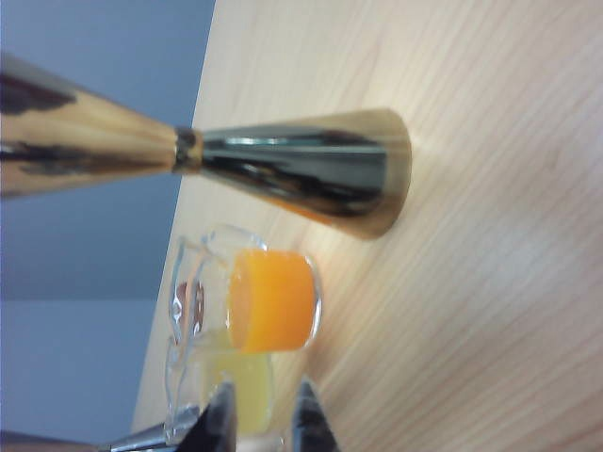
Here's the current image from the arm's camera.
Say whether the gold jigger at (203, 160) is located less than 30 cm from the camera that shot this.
Yep.
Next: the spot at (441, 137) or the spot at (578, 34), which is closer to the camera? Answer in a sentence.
Comparing how far the spot at (441, 137) and the spot at (578, 34) are from the camera, the nearer is the spot at (578, 34).
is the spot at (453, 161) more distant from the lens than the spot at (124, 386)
Nope.
